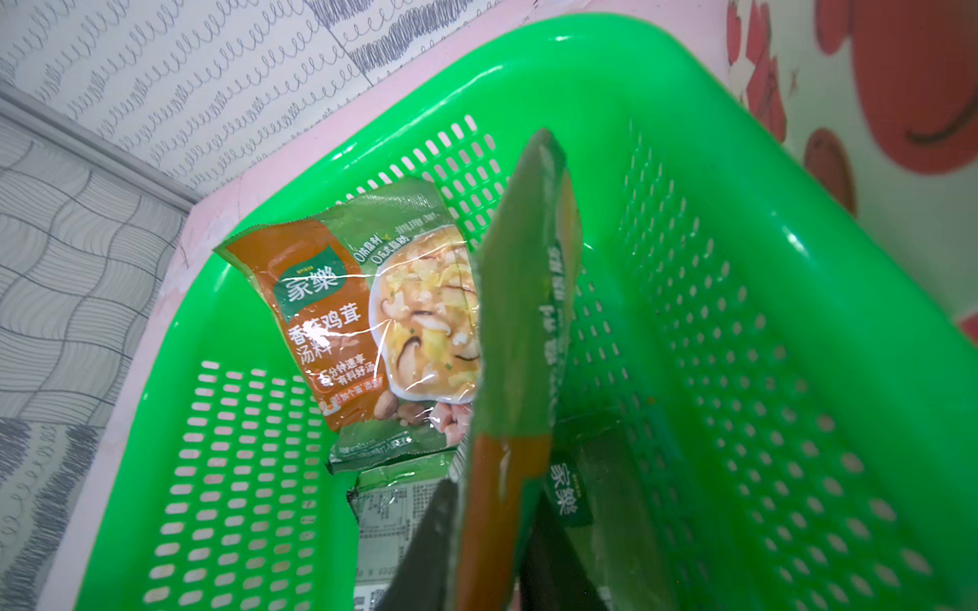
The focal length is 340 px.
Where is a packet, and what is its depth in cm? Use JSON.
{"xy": [361, 274], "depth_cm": 19.1}
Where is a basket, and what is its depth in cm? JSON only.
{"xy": [779, 365], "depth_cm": 8.0}
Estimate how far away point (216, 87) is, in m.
0.434
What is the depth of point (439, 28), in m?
0.394
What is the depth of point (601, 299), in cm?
17.5
